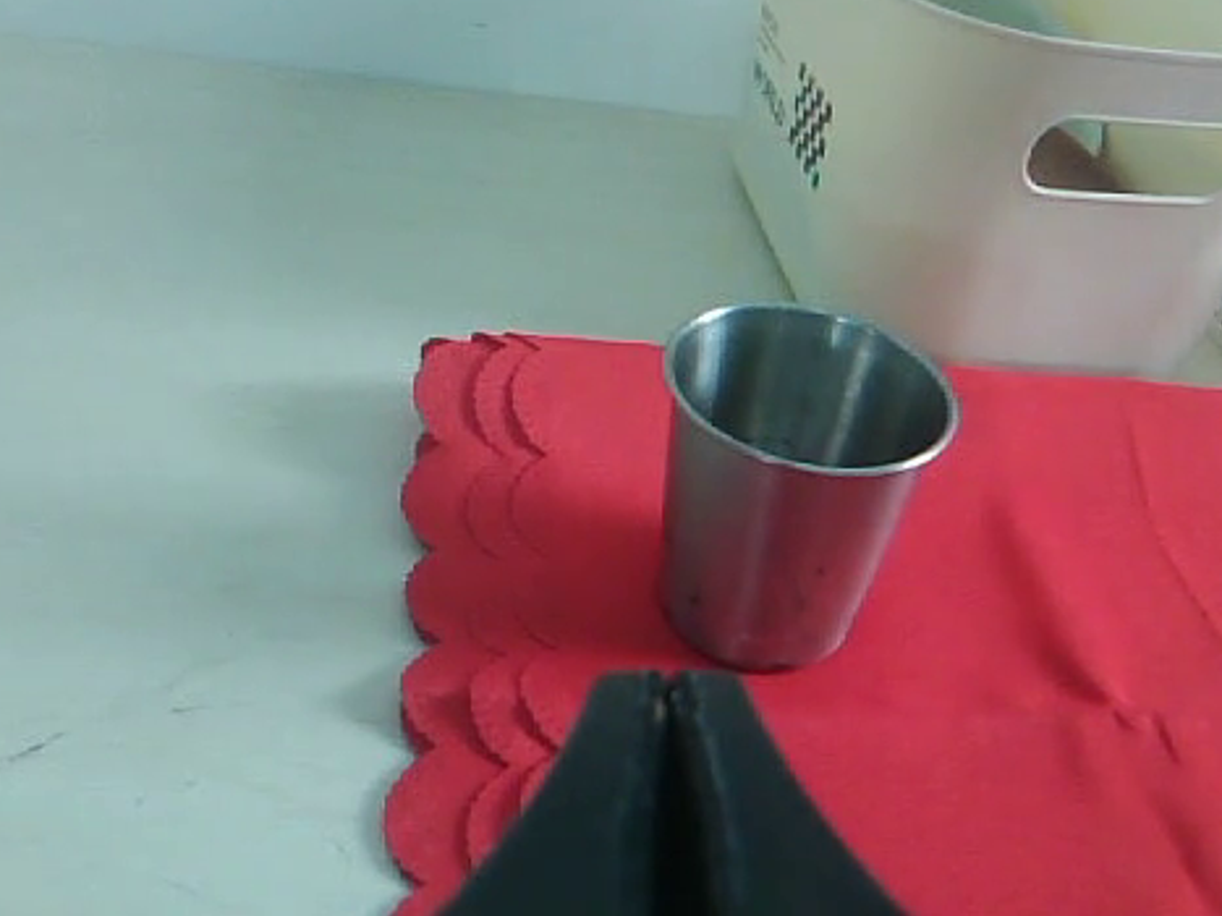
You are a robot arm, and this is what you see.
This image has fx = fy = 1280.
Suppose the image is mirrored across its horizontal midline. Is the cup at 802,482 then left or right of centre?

right

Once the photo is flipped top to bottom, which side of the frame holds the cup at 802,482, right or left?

right

